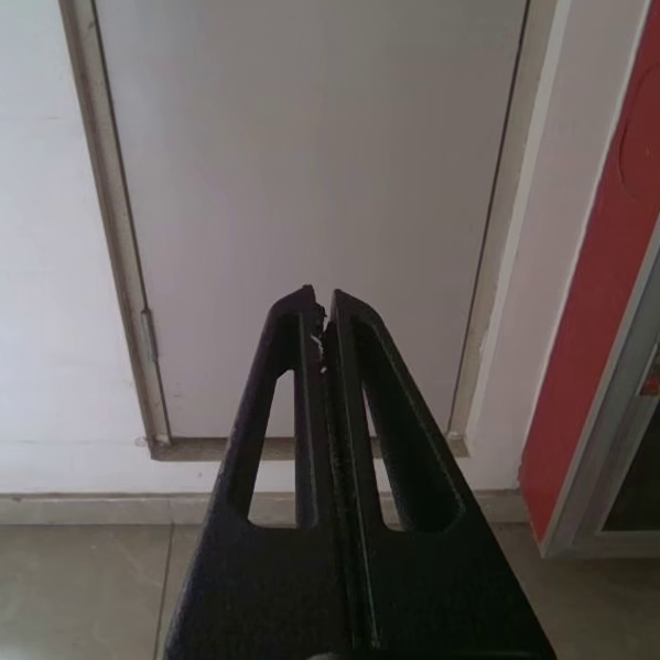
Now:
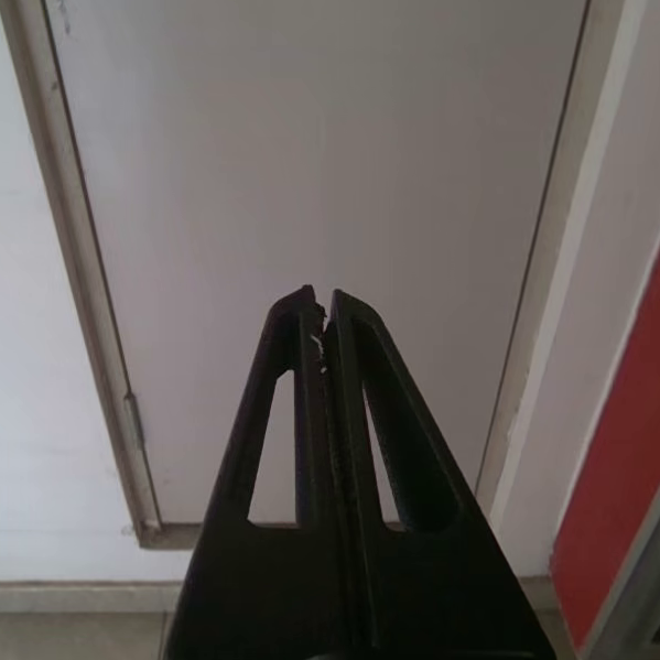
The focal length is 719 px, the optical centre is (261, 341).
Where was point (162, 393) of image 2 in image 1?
[175, 309]
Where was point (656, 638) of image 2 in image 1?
[605, 526]
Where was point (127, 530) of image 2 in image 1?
[140, 441]
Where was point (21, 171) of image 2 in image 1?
[61, 98]
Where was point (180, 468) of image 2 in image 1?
[189, 387]
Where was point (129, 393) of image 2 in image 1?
[146, 309]
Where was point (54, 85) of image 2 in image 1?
[90, 23]
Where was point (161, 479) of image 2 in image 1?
[172, 394]
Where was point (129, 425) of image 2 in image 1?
[145, 340]
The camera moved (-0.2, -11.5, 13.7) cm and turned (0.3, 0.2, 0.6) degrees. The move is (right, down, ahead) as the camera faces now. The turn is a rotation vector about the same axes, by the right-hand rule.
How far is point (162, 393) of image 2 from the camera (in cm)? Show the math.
In image 1: (175, 309)
Lens distortion: small
Without the rotation = (175, 309) rotated by (-0.3, -0.2, -0.6) degrees = (172, 314)
Parallax in y = 314 - 393 = -79 px
Pixels from centre = 314 - 341 = -27 px
Depth = (focal length * move down - pixels from centre * move ahead) / parallax = (719 * (-11.5) - (-27) * 13.7) / (-79) = (-8268.5 - (-369.9)) / (-79) = -7898.6 / (-79) = 100.0 cm
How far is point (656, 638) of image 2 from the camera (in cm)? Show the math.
In image 1: (605, 526)
Lens distortion: small
Without the rotation = (605, 526) rotated by (-0.3, -0.2, -0.6) degrees = (604, 526)
Parallax in y = 526 - 638 = -112 px
Pixels from centre = 526 - 341 = 185 px
Depth = (focal length * move down - pixels from centre * move ahead) / parallax = (719 * (-11.5) - 185 * 13.7) / (-112) = (-8268.5 - 2534.5) / (-112) = -10803 / (-112) = 96.5 cm
